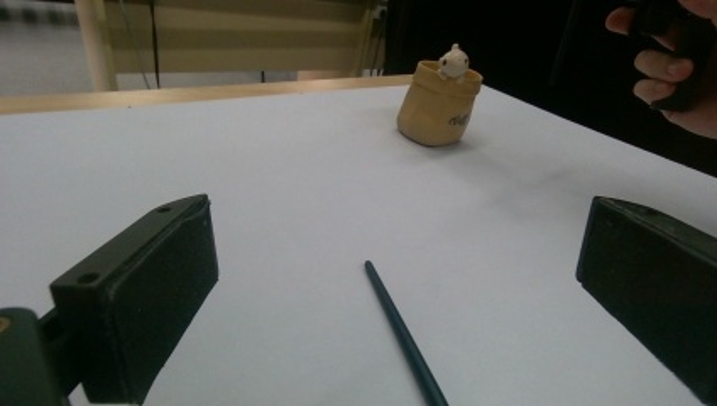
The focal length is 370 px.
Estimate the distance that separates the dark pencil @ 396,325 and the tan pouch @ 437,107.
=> about 0.259 m
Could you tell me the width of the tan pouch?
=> about 0.073 m
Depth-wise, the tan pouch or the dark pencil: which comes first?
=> the dark pencil
